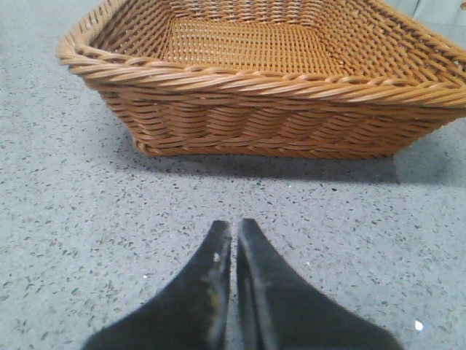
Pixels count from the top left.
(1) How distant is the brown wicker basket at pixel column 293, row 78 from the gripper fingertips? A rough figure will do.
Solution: Approximately 102 mm
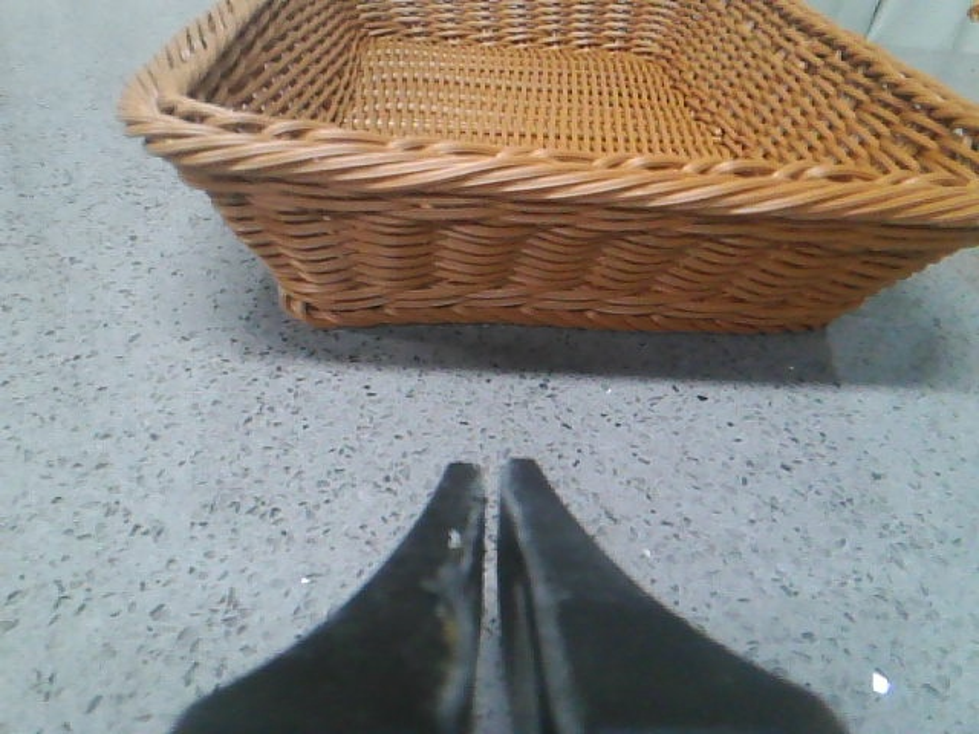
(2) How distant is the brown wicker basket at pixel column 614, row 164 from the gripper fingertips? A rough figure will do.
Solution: Approximately 102 mm
